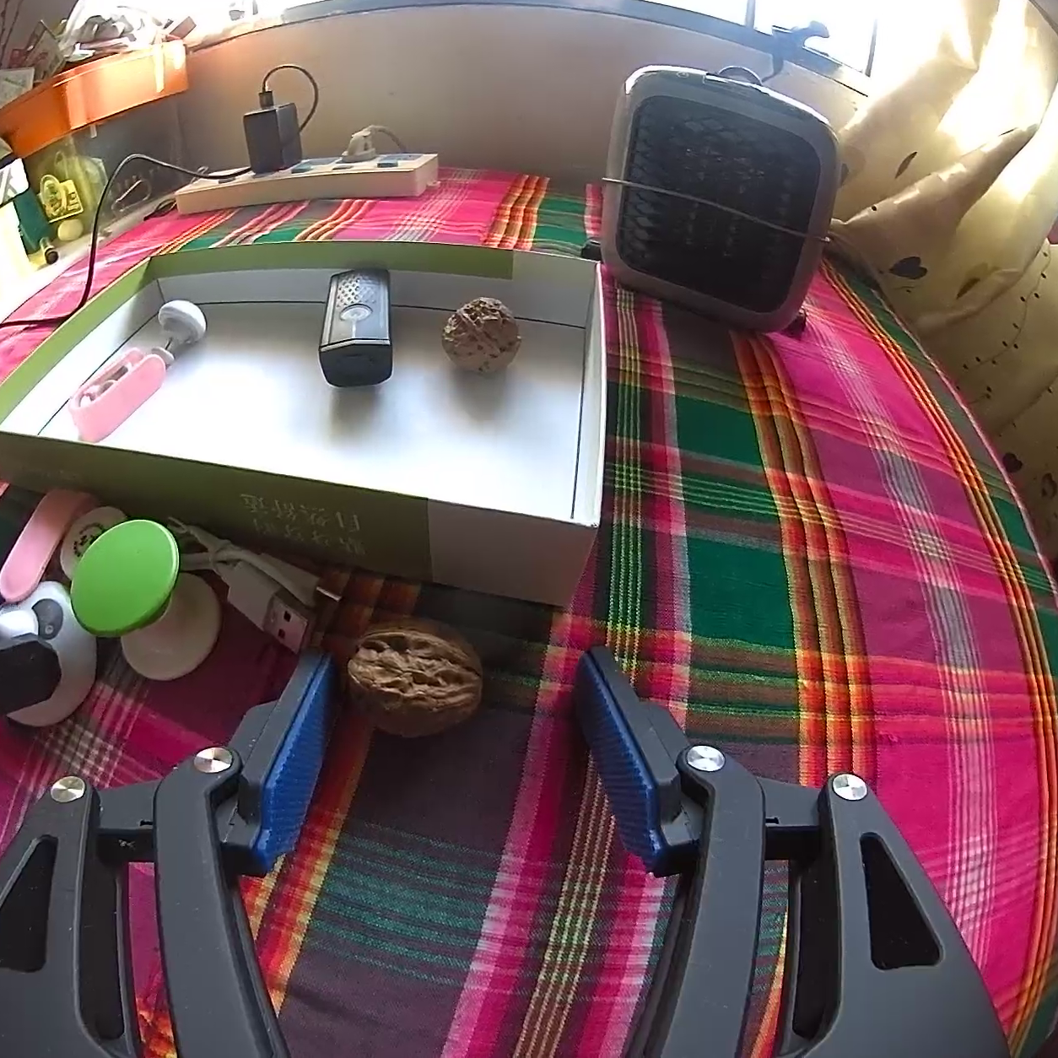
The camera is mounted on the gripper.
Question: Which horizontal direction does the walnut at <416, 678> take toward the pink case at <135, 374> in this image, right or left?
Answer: left

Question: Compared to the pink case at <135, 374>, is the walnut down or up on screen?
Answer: down

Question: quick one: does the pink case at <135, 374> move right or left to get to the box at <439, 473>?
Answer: right

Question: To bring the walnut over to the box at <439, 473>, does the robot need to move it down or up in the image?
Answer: up

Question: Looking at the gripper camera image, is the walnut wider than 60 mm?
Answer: nope

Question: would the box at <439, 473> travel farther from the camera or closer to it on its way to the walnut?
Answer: closer

